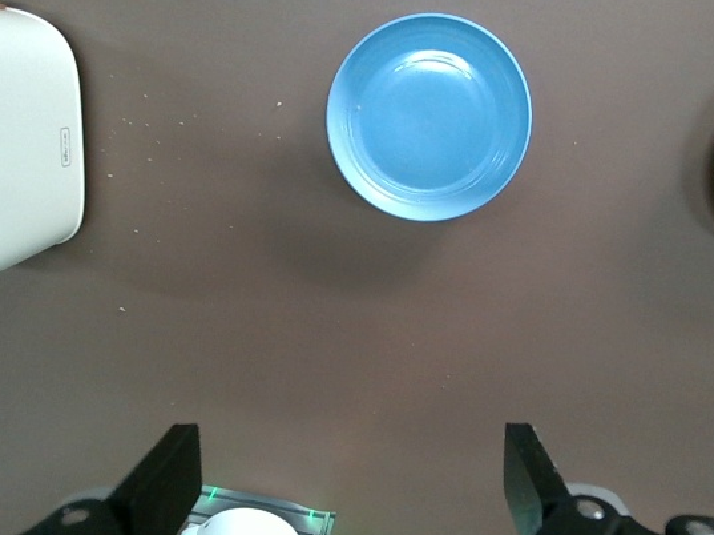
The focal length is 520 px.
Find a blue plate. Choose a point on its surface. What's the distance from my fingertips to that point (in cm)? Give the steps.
Where the fingertips would meet: at (355, 433), depth ≈ 16.4 cm
Blue plate: at (428, 107), depth ≈ 51.4 cm
Ahead = object depth − fingertip depth = 51.4 − 16.4 = 35.0 cm
Right of the fingertips ≈ 5.1 cm
Down from the fingertips ≈ -19.3 cm
Total distance = √(ahead² + right² + down²) = √(35.0² + 5.1² + (-19.3)²) = 40.3 cm
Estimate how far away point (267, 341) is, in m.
0.609
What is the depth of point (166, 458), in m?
0.127
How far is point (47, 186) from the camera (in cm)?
47.4
